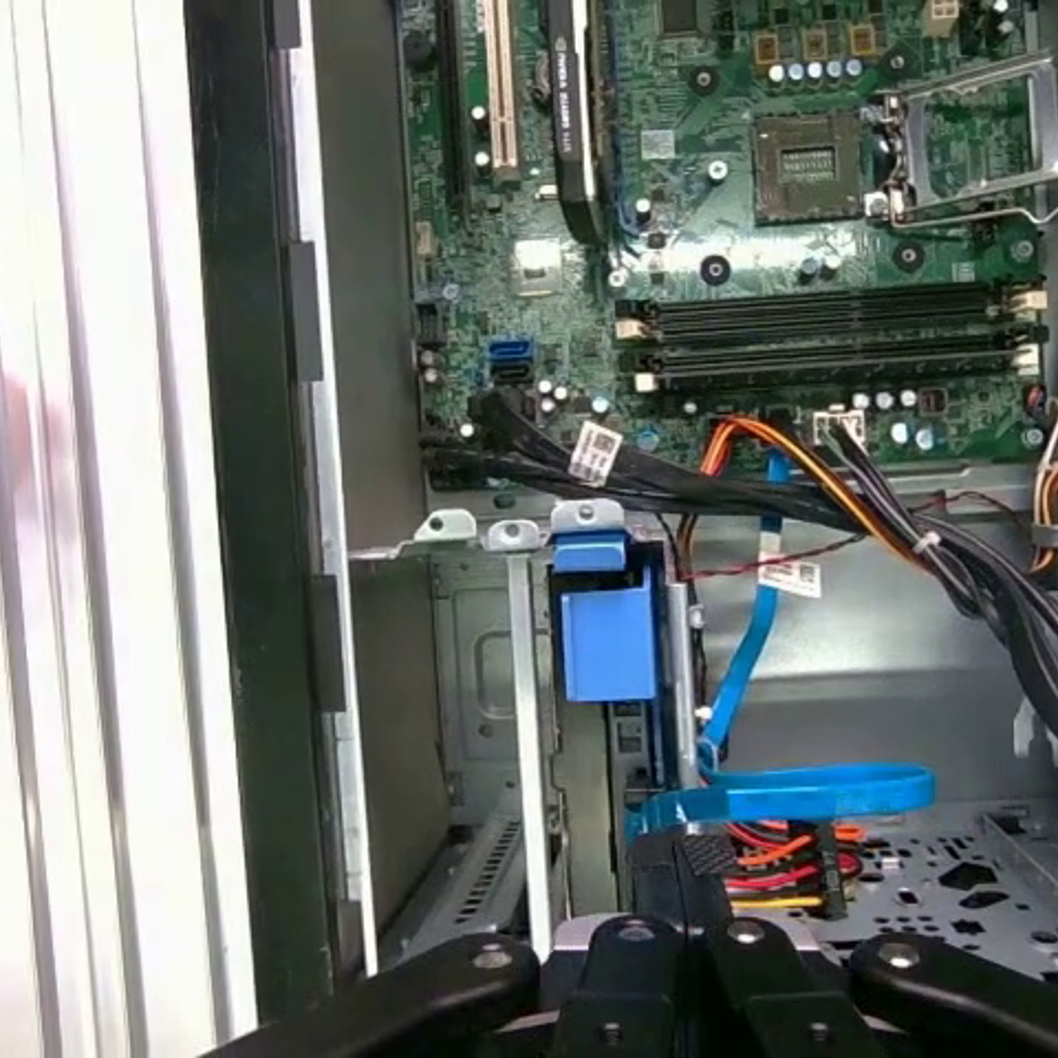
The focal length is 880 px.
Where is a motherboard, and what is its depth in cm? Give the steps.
Position in the image: (695, 210)
Endpoints: (413, 232), (1039, 232)
Size in pixels = 1039 - 413 = 626 px
Physical size ≈ 24.5 cm
Depth = focal length × physical size / size in pixels = 880 × 24.5 / 626 = 34.4 cm
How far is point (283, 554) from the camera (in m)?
0.196
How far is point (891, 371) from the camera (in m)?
0.328
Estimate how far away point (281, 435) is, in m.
0.195
